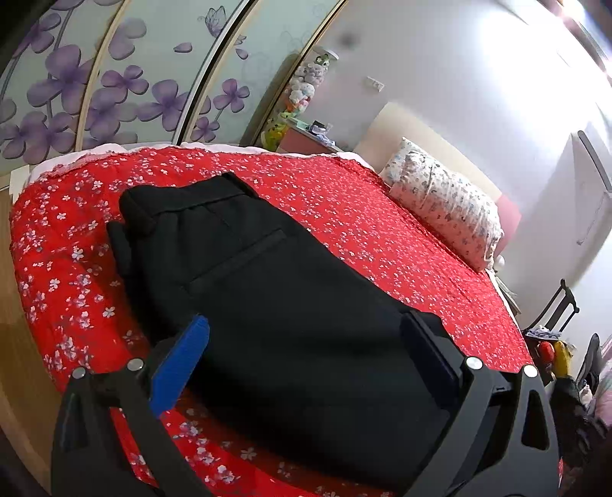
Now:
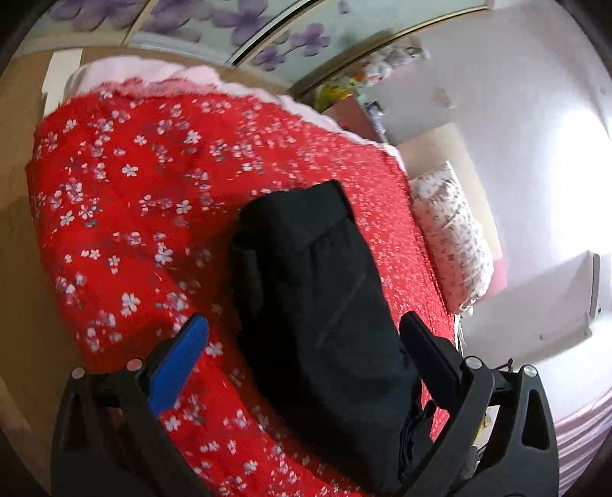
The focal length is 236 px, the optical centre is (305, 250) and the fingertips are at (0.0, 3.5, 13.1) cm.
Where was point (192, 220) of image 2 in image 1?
[98, 230]
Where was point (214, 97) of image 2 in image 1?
[111, 158]
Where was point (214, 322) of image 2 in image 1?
[113, 292]
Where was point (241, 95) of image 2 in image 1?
[136, 150]
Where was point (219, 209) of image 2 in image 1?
[116, 219]
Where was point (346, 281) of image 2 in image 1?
[240, 240]
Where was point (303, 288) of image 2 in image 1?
[162, 240]
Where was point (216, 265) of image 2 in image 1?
[111, 252]
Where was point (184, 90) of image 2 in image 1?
[89, 160]
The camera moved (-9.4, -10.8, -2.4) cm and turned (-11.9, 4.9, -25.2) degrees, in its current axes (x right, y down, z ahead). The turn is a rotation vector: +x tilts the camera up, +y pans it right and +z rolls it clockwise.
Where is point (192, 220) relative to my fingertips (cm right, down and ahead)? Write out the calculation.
Same point in image 1: (98, 230)
Lens distortion: too large to triangulate
Depth ≈ 14.7 cm
Right of the camera ≈ -7.6 cm
Down from the camera ≈ -2.1 cm
Offset = (right, down, depth) − fingertips = (-7.6, -2.1, 14.7) − (0.0, 3.5, 13.1) = (-7.6, -5.6, 1.6) cm
If I closed now, would that point be between the fingertips? no
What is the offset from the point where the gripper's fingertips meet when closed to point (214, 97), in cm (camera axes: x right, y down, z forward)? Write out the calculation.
Same point in image 1: (111, 158)
Lens distortion: too large to triangulate
Depth ≈ 17.5 cm
Right of the camera ≈ -8.5 cm
Down from the camera ≈ -14.4 cm
Offset = (right, down, depth) − fingertips = (-8.5, -14.4, 17.5) − (0.0, 3.5, 13.1) = (-8.5, -17.9, 4.4) cm
If I closed now, would that point be between the fingertips? no
